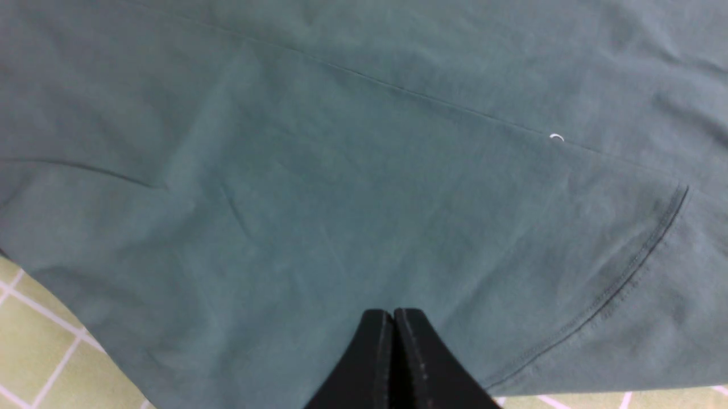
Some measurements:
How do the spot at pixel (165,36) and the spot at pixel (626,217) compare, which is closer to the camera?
spot at pixel (626,217)

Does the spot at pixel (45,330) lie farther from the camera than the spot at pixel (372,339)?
Yep

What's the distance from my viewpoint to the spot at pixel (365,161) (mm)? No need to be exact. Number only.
269

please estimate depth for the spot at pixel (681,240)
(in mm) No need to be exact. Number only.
249

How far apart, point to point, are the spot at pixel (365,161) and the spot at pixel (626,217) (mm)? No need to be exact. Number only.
132

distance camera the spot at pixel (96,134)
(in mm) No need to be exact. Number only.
288

